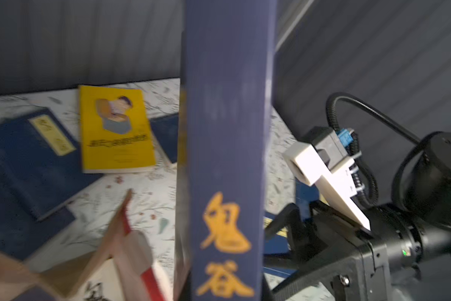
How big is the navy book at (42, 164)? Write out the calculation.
Physical size: about 18.2 cm
Opposite edges: (9, 120), (69, 199)
Apparent size = sqrt((69 - 9)^2 + (199 - 120)^2) = 99 px
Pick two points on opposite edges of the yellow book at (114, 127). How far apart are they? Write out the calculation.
Physical size: about 14.6 cm
Opposite edges: (80, 129), (149, 127)
Apparent size = sqrt((149 - 80)^2 + (129 - 127)^2) = 69 px
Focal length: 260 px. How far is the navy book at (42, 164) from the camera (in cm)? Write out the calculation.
Distance = focal length * physical size / apparent size = 260 * 18.2 / 99 = 47.8 cm
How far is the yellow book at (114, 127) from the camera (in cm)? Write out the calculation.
Distance = focal length * physical size / apparent size = 260 * 14.6 / 69 = 55.0 cm
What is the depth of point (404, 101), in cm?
66.6
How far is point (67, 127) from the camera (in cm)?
53.9
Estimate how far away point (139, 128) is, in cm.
60.4
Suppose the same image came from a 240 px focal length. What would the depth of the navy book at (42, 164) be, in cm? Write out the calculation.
Distance = focal length * physical size / apparent size = 240 * 18.2 / 99 = 44.1 cm
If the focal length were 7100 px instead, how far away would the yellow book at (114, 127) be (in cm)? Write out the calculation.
Distance = focal length * physical size / apparent size = 7100 * 14.6 / 69 = 1502.3 cm
